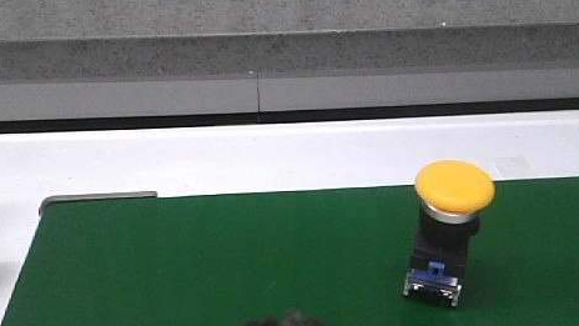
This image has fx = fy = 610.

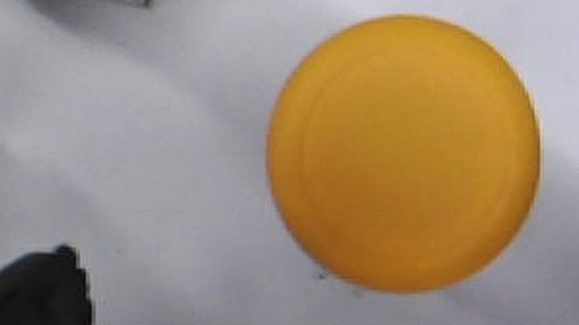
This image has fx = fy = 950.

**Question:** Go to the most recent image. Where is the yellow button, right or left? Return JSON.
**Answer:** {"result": "right"}

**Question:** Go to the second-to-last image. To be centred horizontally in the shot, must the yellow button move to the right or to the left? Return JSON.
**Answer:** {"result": "left"}

